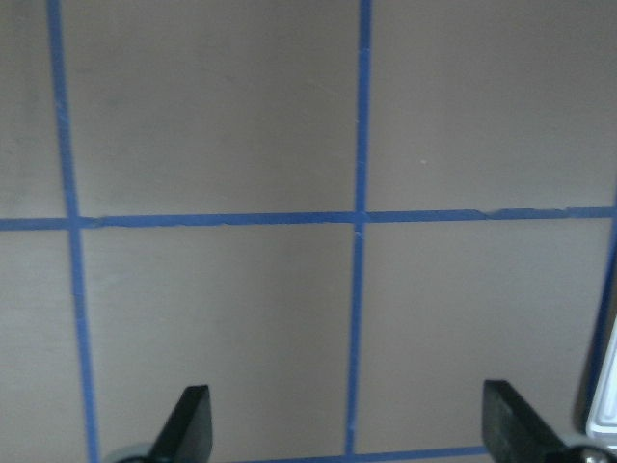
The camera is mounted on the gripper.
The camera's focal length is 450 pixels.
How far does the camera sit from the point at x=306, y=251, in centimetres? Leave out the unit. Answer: 39.0
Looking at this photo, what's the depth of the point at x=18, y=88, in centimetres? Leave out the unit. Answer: 34.5
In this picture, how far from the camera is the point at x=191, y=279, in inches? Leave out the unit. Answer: 15.2
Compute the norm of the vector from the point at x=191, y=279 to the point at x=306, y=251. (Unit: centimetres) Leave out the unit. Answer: 10.2
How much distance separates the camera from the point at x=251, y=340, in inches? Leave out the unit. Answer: 15.8
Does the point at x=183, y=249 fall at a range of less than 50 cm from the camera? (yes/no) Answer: Yes
